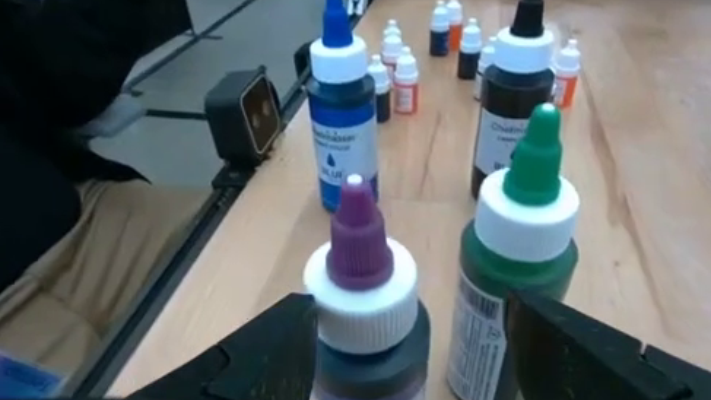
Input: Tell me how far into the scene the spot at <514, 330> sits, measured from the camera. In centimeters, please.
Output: 9.6 centimeters
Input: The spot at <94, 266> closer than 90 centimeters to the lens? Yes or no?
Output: Yes
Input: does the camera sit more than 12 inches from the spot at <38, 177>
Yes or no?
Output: Yes
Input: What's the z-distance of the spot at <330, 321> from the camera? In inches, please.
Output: 4.1 inches
